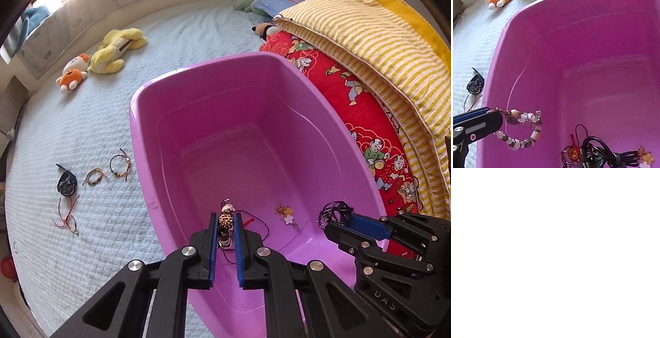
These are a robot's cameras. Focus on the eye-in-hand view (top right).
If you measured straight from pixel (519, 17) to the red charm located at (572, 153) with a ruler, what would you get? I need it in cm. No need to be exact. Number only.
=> 27
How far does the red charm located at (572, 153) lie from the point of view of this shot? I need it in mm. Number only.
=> 319
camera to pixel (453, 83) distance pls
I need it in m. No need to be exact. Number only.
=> 0.73
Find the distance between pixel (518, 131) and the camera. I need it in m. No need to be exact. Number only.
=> 0.26
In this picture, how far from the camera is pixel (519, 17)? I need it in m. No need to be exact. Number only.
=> 0.29
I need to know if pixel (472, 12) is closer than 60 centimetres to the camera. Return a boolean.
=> false
